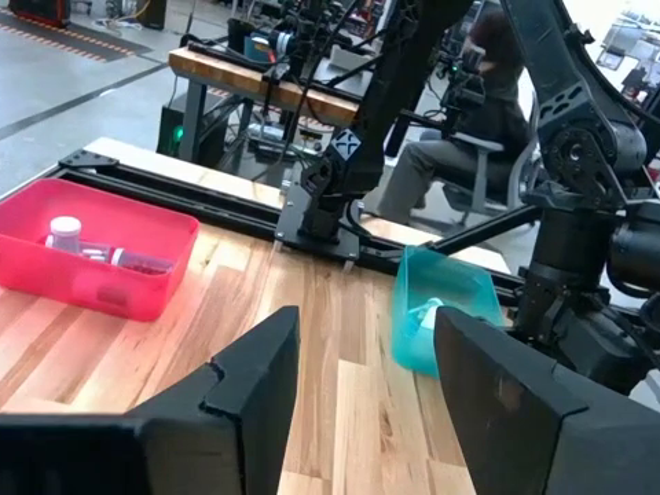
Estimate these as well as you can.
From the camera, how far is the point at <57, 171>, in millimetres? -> 623 millimetres
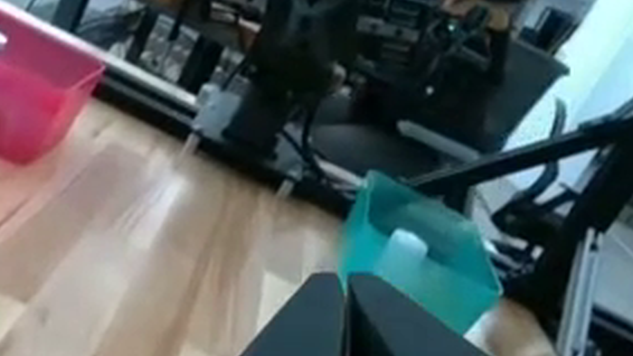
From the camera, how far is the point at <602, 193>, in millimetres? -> 774 millimetres
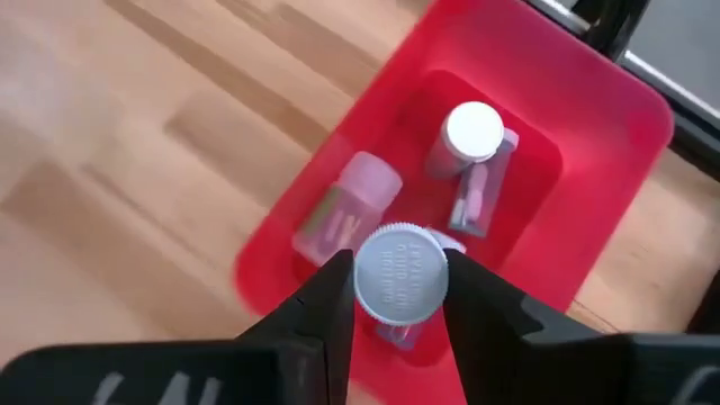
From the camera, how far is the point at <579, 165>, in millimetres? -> 233 millimetres
